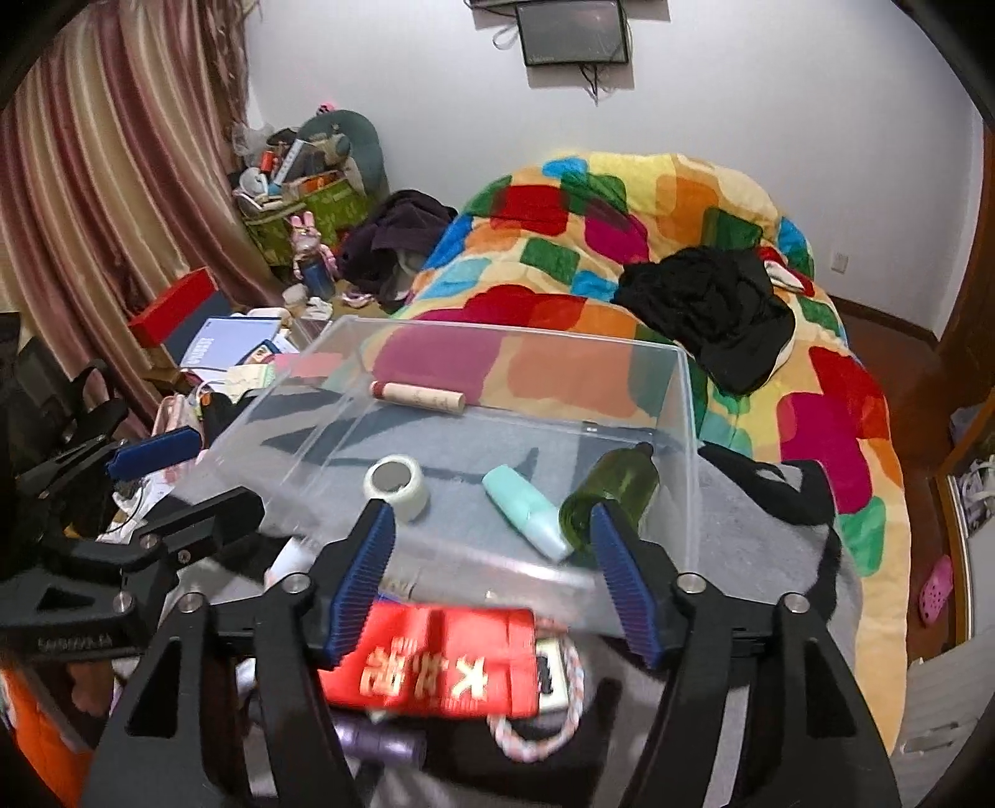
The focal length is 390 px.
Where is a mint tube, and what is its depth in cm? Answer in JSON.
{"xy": [526, 510], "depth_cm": 21.3}
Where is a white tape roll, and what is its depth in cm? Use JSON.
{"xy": [397, 486], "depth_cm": 23.6}
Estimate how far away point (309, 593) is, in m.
0.069
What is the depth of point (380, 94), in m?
1.257
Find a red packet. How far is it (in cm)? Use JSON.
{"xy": [436, 665], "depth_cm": 13.8}
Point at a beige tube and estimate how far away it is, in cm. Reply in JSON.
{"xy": [420, 396], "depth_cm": 30.1}
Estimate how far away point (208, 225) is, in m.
1.256
